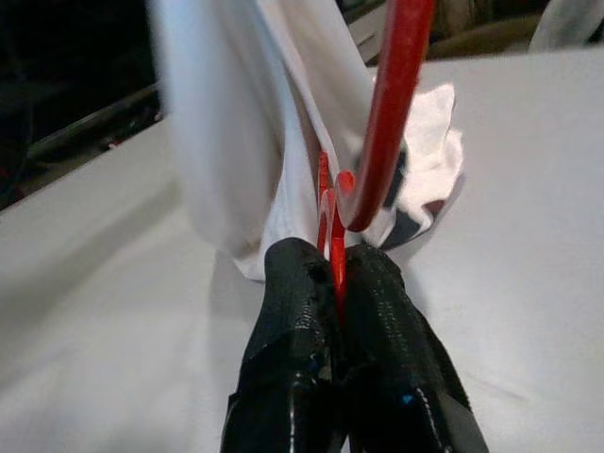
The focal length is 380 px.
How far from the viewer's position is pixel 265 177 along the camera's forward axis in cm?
21.0

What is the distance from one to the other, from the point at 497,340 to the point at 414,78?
19.0cm

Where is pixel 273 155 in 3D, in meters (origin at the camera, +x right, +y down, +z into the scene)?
(-0.015, -0.035, 0.201)

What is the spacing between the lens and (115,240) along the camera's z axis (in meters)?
0.437

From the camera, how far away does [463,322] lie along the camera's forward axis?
0.216 meters

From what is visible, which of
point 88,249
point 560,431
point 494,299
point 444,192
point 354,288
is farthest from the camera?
point 88,249

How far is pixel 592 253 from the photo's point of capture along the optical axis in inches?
9.03

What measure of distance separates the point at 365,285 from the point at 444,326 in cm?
16.9

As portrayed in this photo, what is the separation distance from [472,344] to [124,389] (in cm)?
22.4

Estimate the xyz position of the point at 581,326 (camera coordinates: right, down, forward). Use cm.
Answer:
(14.2, 5.2, 19.3)

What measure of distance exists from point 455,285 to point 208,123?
176 mm

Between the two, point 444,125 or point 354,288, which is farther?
point 444,125

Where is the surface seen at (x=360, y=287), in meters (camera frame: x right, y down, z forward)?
(0.011, 0.012, 0.073)

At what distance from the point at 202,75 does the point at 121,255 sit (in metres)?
0.289

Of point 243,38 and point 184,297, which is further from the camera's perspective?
point 184,297

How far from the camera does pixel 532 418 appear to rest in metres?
0.166

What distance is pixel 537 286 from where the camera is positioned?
0.221m

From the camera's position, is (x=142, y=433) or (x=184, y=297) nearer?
(x=142, y=433)

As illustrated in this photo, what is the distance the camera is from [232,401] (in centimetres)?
6.5

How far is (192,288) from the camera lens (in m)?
0.320

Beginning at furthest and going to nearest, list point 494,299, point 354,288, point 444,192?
point 444,192 > point 494,299 > point 354,288

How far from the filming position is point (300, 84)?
0.163 m

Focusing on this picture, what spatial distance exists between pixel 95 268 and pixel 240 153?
284 mm
